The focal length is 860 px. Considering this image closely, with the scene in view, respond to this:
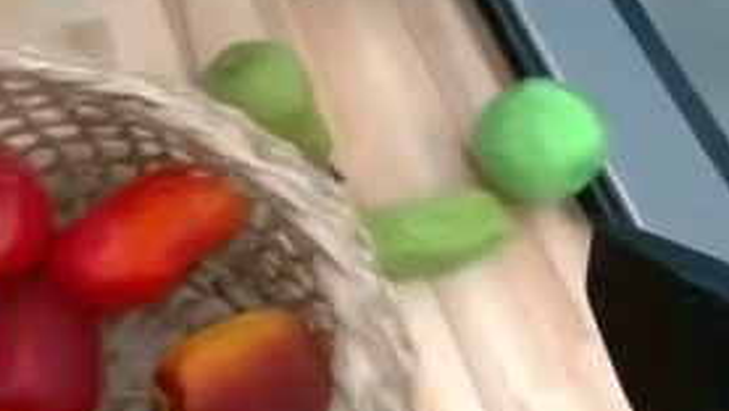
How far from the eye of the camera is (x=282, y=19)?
0.64 meters

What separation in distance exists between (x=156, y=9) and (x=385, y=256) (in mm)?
246

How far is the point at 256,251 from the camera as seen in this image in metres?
0.51

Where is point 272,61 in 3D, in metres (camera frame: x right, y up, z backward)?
(-0.058, 0.090, -0.528)

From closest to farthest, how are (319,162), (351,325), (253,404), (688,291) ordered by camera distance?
1. (688,291)
2. (351,325)
3. (253,404)
4. (319,162)

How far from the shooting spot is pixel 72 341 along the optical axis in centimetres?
40.1

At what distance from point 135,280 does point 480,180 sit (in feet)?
0.92

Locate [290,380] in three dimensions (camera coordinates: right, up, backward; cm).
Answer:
(-3.7, -8.3, -42.0)

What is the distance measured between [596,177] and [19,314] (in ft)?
1.36

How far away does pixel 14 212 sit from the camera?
410 mm

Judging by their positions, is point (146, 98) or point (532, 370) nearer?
point (146, 98)

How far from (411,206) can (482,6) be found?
9.02 inches

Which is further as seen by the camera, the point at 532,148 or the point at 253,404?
the point at 532,148

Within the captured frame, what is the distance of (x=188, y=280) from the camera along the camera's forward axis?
19.39 inches

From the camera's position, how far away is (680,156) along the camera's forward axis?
2.04 metres

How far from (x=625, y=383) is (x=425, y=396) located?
1.444 feet

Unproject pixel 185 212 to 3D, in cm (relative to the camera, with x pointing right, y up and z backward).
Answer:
(-9.8, -0.4, -45.8)

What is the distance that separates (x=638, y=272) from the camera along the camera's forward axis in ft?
0.34

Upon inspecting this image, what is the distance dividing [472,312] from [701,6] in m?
1.99

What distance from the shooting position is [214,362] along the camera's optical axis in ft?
1.35

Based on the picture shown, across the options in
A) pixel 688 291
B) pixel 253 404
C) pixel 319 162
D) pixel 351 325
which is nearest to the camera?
pixel 688 291

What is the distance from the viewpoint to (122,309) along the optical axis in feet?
1.46
